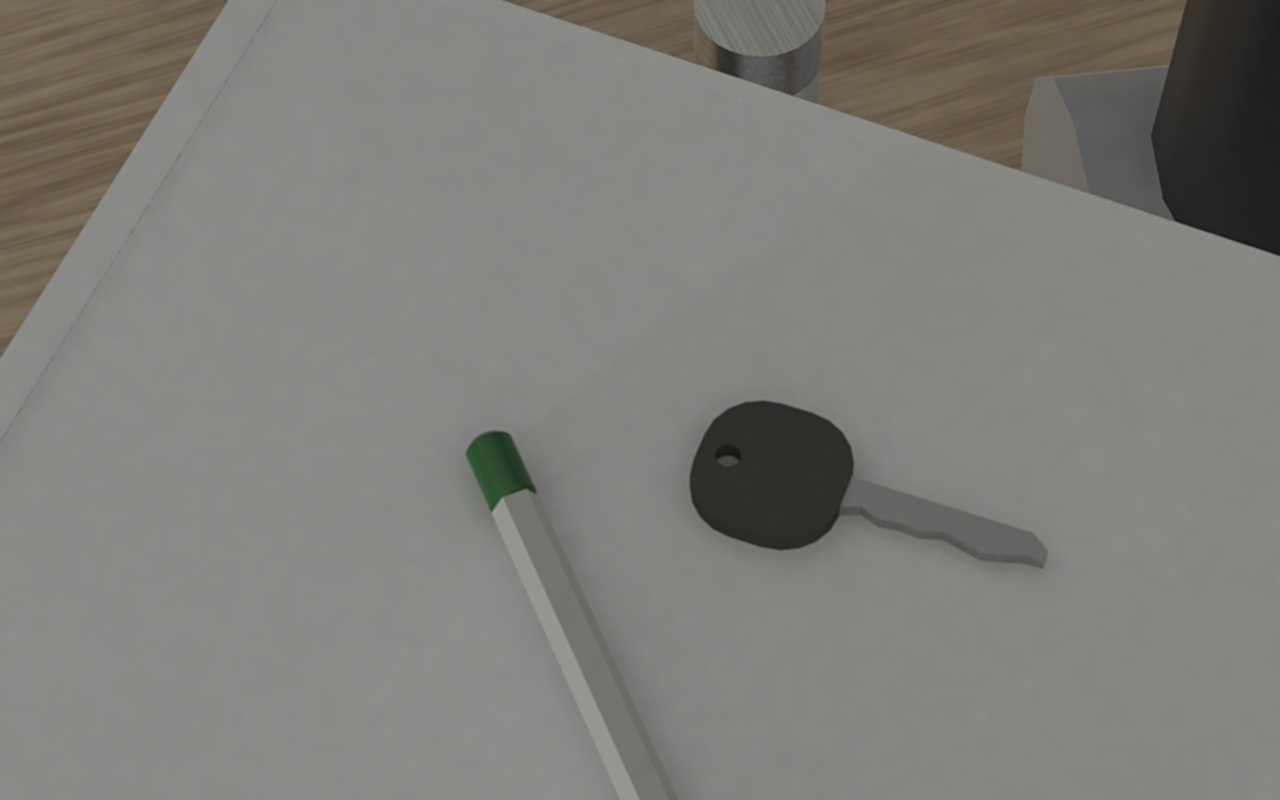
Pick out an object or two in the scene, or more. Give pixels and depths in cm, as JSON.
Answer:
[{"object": "key", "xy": [819, 487], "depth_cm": 53.7}]

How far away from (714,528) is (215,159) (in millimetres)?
108

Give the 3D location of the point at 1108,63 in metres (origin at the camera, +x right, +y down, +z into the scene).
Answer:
(0.265, -0.191, 1.998)

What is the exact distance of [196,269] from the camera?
22.24 inches

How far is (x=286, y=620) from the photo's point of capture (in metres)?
0.529

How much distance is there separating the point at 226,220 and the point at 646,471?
83 mm

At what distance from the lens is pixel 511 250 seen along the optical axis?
56.7cm

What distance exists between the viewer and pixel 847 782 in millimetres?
514

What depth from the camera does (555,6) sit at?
2024 millimetres

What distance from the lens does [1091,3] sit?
202.3 centimetres

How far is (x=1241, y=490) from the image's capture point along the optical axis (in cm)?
54.1

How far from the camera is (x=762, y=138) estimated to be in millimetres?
579

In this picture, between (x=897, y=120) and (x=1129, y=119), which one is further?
(x=897, y=120)

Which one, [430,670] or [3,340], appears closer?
[430,670]

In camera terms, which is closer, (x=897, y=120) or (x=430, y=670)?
(x=430, y=670)

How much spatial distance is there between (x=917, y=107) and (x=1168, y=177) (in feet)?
3.753

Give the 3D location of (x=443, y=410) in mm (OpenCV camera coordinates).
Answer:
(-31, 2, 550)

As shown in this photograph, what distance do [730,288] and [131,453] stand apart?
9.8 centimetres
